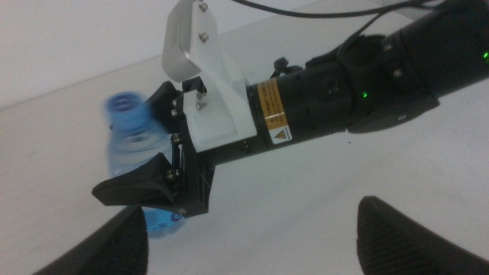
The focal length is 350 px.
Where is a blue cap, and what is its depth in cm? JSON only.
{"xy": [130, 111], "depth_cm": 26.4}
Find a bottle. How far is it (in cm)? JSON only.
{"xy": [140, 138], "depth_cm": 27.4}
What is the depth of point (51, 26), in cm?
48.3
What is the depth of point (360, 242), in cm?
11.7
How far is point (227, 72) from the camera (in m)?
0.241
